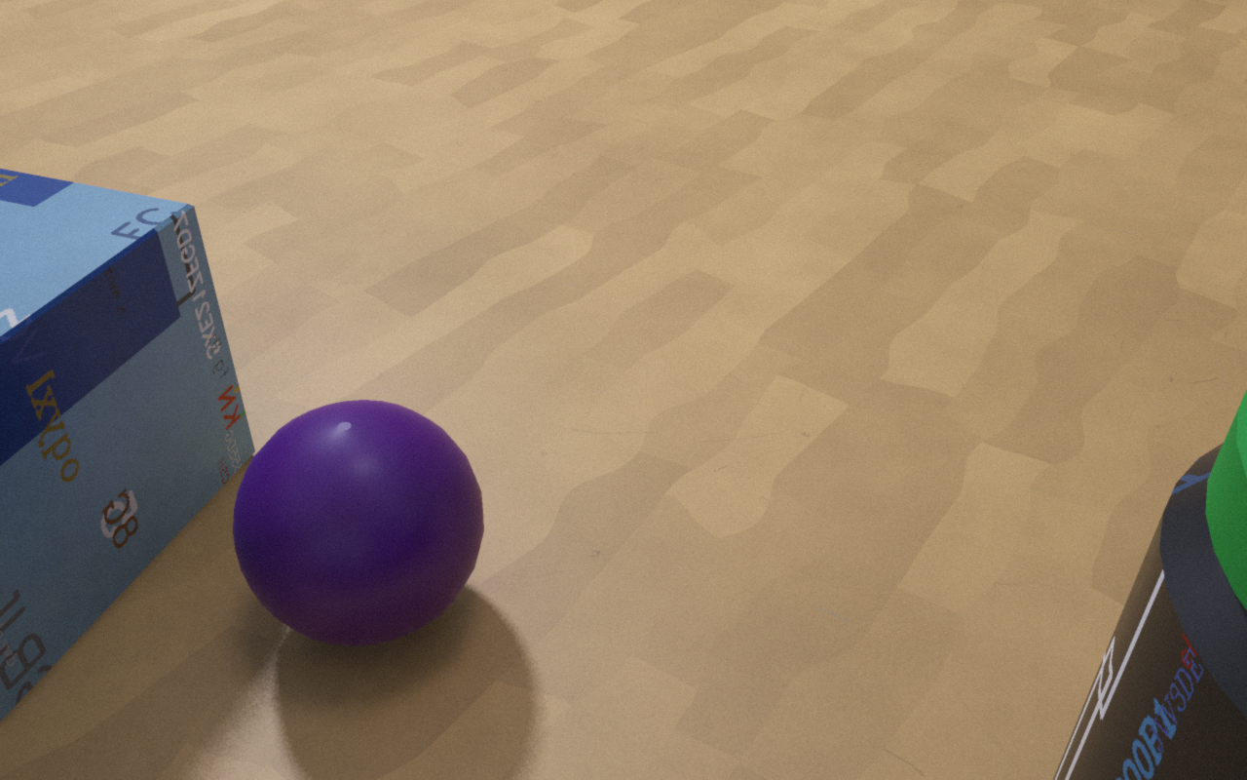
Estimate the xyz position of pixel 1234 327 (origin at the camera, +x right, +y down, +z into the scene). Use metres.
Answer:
(0.180, -0.018, 0.326)

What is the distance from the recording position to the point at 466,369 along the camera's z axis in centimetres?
30.5

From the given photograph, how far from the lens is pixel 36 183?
240mm

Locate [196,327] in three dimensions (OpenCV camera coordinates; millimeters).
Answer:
(-94, -14, 243)

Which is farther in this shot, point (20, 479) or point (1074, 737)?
point (20, 479)

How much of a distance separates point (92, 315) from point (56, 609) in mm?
59

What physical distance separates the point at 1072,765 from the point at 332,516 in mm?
127

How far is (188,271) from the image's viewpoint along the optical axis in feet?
0.78

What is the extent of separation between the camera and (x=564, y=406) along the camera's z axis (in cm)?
29.2

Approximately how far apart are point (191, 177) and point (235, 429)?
16.9 cm

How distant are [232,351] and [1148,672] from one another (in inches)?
9.87

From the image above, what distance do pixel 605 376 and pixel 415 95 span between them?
21.2 centimetres

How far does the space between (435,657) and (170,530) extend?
7.2cm

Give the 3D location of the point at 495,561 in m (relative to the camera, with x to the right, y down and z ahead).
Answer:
(-0.029, 0.038, 0.247)

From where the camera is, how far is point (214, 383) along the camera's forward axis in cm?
25.4

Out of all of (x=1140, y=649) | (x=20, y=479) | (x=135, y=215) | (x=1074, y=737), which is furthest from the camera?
(x=135, y=215)

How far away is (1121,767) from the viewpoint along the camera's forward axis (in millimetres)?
143

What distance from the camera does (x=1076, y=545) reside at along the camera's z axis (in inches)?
9.95

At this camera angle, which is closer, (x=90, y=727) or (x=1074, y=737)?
(x=1074, y=737)

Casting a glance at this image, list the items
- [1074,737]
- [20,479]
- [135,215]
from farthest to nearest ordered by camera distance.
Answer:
[135,215], [20,479], [1074,737]

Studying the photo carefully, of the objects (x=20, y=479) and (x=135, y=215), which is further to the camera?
(x=135, y=215)

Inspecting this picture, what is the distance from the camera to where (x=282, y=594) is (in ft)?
0.66

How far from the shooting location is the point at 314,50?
19.67 inches
